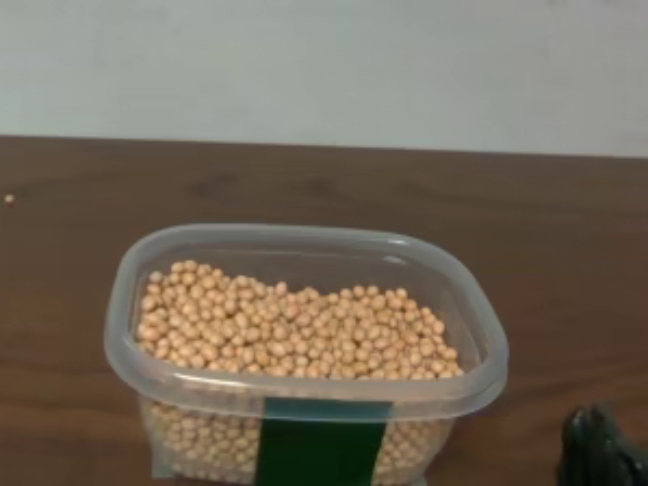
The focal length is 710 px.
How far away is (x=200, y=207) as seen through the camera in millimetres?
505

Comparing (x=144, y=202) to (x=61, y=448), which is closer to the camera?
(x=61, y=448)

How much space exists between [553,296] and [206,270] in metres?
0.23

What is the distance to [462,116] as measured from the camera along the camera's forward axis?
2.127 feet

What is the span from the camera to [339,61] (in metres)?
0.60

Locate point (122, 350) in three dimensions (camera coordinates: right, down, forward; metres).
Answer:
(-0.076, 0.041, 0.258)

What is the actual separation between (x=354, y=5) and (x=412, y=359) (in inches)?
14.45

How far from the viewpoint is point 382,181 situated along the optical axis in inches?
22.75

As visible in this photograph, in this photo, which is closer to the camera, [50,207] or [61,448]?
[61,448]

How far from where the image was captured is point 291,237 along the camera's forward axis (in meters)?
0.35

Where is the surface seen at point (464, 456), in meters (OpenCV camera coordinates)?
(0.061, 0.096, 0.332)

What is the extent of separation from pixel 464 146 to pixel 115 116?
311 mm

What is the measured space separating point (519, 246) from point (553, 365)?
0.13 meters

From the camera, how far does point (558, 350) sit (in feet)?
1.34

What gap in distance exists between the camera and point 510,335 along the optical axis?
41.7cm

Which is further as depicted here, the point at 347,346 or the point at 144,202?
the point at 144,202

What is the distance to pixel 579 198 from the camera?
0.58m
